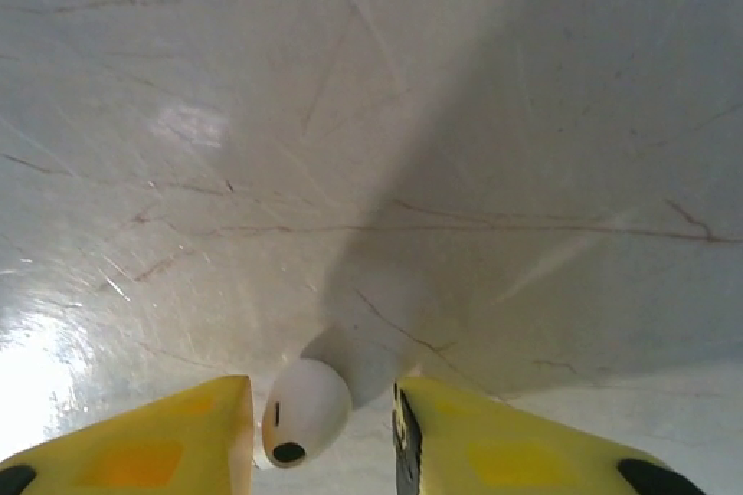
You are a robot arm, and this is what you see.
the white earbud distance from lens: 9 cm
